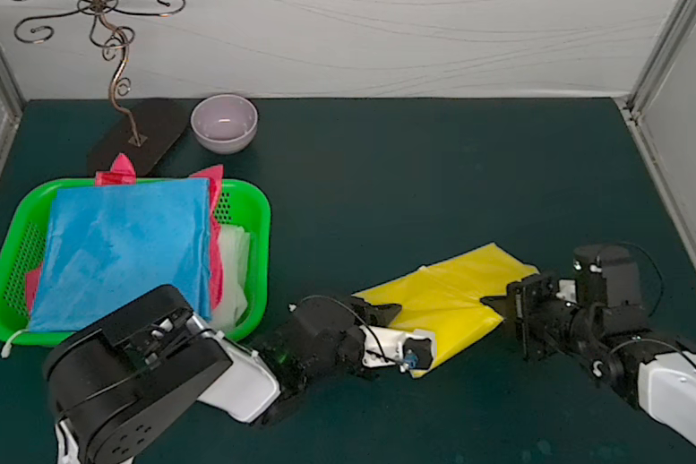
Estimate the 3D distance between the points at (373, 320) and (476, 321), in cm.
13.0
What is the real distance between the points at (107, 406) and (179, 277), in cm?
42.1
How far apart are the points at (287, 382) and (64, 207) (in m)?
0.444
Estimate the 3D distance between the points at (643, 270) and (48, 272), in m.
0.740
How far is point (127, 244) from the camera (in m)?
0.935
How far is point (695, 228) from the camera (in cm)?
111.6
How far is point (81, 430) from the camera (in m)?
0.491
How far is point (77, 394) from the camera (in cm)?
49.7
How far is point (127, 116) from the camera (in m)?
1.107
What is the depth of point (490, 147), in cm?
118.5
